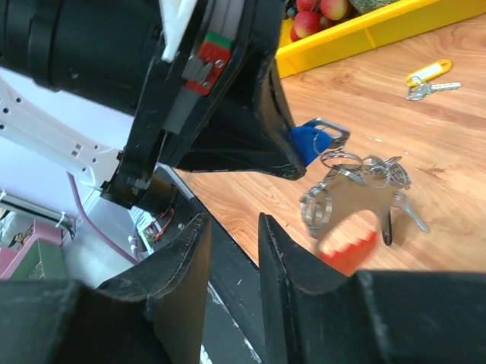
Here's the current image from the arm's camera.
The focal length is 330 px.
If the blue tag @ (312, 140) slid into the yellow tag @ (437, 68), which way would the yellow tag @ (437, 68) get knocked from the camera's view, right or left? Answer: right
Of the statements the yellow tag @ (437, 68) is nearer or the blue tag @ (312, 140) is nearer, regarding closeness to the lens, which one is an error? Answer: the yellow tag is nearer
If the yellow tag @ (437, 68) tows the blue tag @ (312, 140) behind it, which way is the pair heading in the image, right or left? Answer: right
